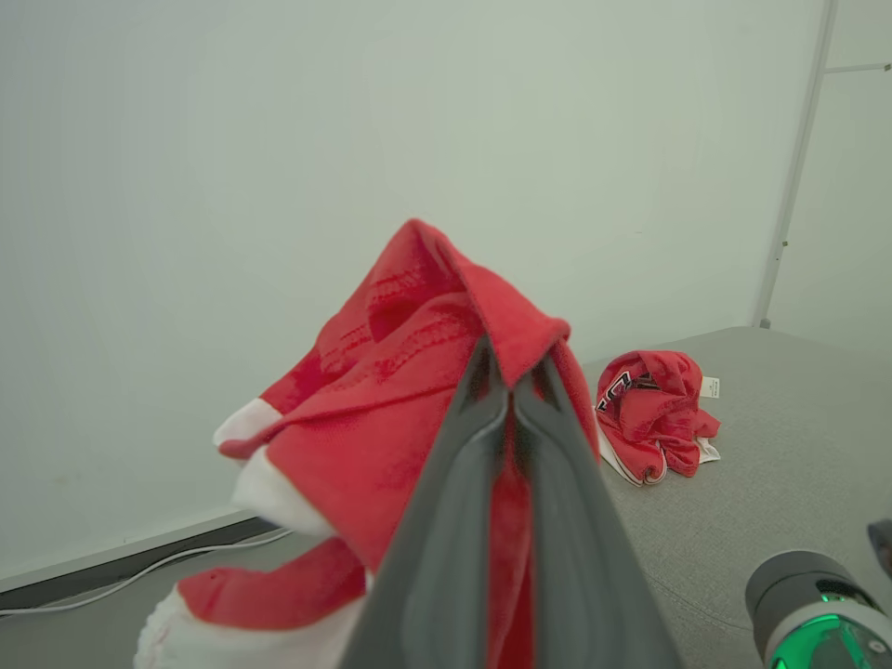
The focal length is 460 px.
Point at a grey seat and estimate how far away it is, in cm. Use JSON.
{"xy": [825, 414], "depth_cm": 70.2}
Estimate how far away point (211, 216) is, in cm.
63.6
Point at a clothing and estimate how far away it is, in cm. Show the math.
Location: (656, 424)
Endpoints: (641, 351), (669, 468)
Size in the image = √((669 - 641)² + (468 - 351)²) = 120 px
Real size ≈ 14.4 cm
Depth = focal length · real size / size in the image = 460 · 14.4 / 120 = 55.2 cm
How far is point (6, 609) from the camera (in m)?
0.596
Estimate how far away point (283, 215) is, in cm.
69.4
